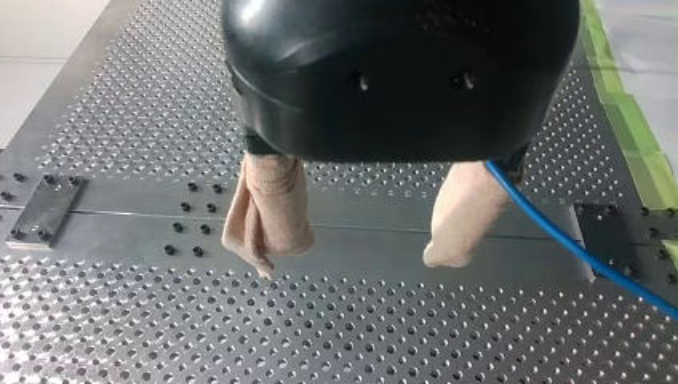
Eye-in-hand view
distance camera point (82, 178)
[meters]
Estimated at 0.586 m.
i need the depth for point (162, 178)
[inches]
It's 23.2 in away.
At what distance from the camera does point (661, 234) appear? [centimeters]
It's about 53.8 cm away.
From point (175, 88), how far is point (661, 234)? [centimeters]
My estimate is 64.5 cm.
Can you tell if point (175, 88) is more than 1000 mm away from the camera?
No
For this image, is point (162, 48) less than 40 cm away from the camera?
No
